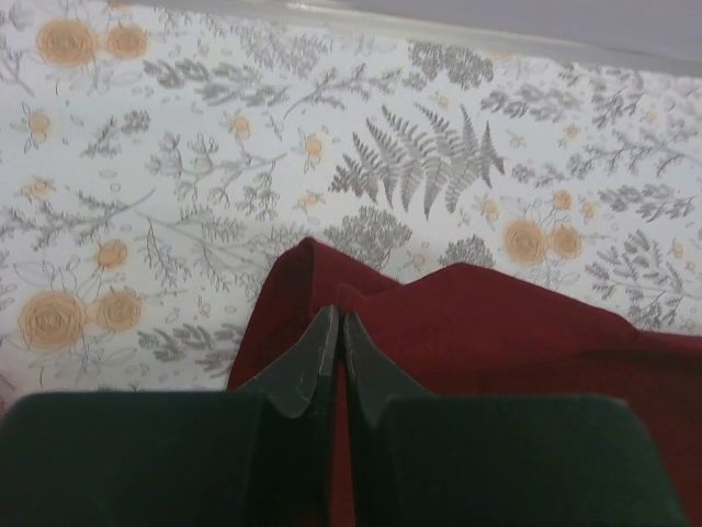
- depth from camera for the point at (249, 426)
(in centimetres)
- Around 3.2 cm.
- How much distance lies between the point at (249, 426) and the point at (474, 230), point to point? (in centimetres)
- Around 34.5 cm.
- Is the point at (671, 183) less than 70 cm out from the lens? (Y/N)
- Y.
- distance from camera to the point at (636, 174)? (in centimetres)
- Around 40.0 cm.
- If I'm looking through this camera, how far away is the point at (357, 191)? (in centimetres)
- Around 33.8 cm.
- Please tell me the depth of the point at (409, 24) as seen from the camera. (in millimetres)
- Around 379 mm.
